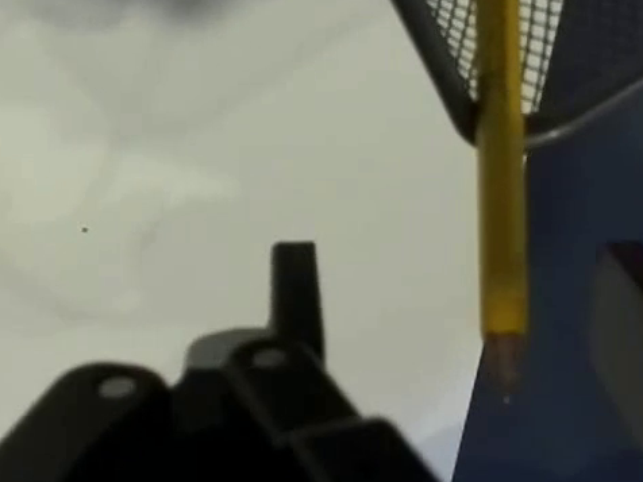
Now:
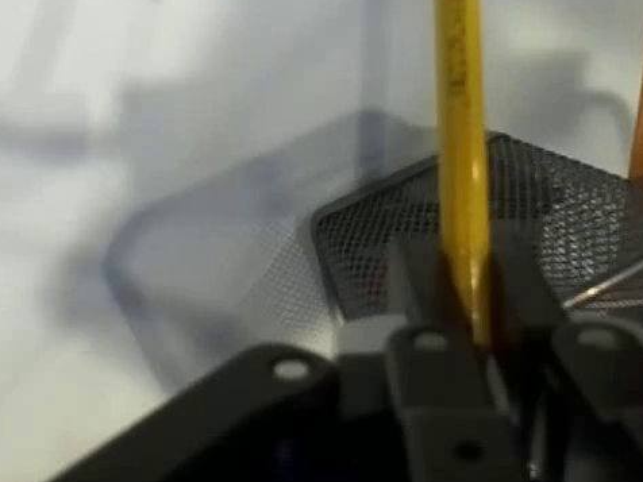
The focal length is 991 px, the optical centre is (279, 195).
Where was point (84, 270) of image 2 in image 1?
out of view
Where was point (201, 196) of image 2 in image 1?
out of view
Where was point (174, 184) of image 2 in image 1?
out of view
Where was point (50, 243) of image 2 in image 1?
out of view
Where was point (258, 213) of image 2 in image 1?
out of view
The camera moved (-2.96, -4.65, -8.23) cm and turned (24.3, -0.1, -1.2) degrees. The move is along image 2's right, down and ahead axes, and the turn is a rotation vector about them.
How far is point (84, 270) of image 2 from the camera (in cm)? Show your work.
Match in image 1: out of view, so can't triangulate
Depth ~ 29.3 cm
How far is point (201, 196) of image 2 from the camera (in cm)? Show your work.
Match in image 1: out of view, so can't triangulate
Depth ~ 29.6 cm
